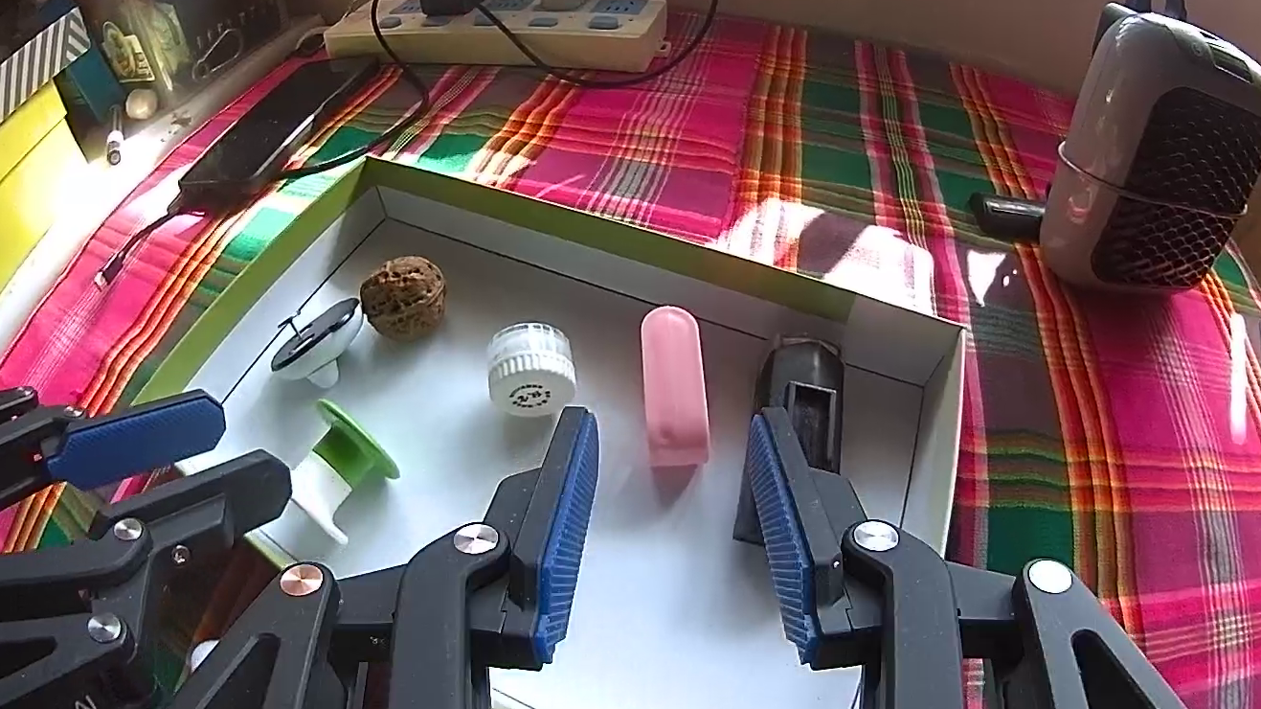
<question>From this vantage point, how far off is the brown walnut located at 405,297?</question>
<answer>18.8 cm or so.</answer>
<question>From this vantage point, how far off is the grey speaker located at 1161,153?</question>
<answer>17.0 cm or so.</answer>
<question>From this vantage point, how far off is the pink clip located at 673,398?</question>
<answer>16.4 cm or so.</answer>
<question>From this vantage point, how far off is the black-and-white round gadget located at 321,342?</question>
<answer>16.4 cm or so.</answer>
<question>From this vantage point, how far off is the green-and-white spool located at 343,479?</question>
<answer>14.6 cm or so.</answer>
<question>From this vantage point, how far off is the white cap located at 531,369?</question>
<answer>16.5 cm or so.</answer>
